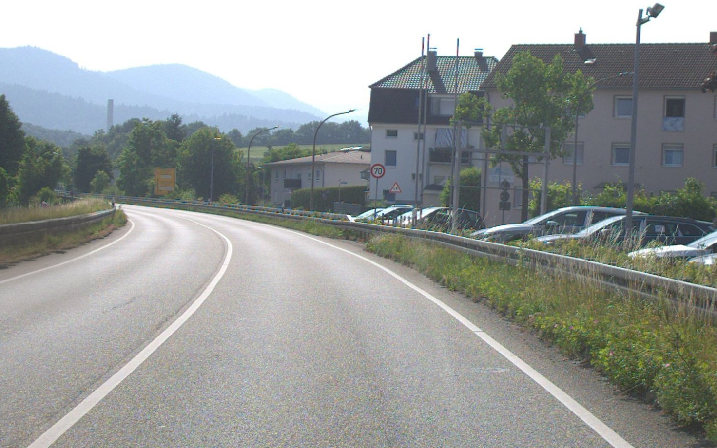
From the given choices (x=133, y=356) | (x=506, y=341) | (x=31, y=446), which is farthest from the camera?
(x=506, y=341)

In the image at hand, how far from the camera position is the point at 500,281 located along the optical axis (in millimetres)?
25280

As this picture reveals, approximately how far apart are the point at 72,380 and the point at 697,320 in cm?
526

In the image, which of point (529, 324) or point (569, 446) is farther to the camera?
point (529, 324)

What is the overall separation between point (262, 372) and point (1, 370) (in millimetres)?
2308

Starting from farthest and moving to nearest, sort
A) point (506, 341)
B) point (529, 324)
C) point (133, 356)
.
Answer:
point (529, 324) → point (506, 341) → point (133, 356)

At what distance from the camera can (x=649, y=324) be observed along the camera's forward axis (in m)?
14.2

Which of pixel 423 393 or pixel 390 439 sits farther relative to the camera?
pixel 423 393

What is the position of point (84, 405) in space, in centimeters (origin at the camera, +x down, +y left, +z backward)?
(132, 200, -1219)

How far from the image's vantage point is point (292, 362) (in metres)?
15.6

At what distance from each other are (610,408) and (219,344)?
6.04 metres

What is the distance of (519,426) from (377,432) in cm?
111

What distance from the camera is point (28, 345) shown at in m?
17.2

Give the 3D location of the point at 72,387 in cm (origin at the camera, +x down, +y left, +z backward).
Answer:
(130, 229, -1341)

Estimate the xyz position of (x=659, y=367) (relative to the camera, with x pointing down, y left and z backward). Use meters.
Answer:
(1.06, -2.23, -12.38)

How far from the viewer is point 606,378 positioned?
14.5 meters

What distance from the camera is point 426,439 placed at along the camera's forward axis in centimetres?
1071

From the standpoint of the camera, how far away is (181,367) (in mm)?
14988

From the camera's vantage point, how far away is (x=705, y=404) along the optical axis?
10.9 m

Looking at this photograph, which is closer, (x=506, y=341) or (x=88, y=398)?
(x=88, y=398)

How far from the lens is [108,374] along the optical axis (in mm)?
14420

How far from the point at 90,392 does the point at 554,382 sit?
391cm

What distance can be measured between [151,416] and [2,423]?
103 centimetres
